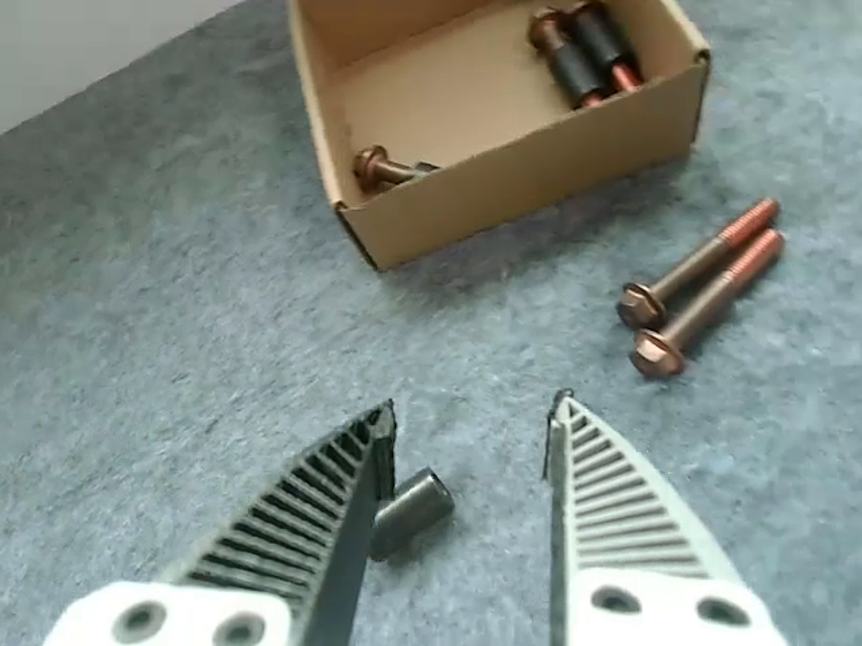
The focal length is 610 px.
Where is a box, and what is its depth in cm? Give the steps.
Location: (512, 189)
Edges: (313, 135), (697, 135)
Apparent size = 697 - 313 = 384 px
Actual size ~ 16.1 cm
Distance from the camera = focal length * actual size / apparent size = 610 * 16.1 / 384 = 25.6 cm
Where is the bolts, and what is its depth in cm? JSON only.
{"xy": [709, 303], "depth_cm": 22.1}
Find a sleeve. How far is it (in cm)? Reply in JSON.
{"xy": [415, 509], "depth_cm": 21.3}
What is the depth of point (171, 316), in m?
0.31
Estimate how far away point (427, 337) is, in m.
0.26
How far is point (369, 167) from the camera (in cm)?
28.9
